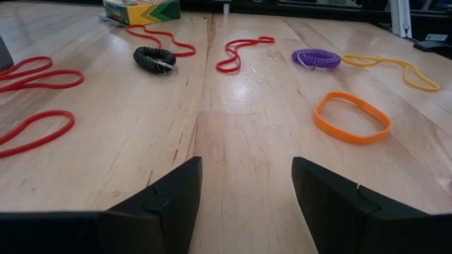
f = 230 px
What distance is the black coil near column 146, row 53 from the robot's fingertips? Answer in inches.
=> 7.5in
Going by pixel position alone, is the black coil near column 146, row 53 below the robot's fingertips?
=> No
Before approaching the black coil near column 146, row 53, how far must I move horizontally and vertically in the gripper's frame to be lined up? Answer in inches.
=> Left by 3.8in, then up by 1.9in
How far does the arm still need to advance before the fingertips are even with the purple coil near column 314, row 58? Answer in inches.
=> 6.6in
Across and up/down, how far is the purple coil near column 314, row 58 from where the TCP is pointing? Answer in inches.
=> Right by 3.4in, then up by 1.7in
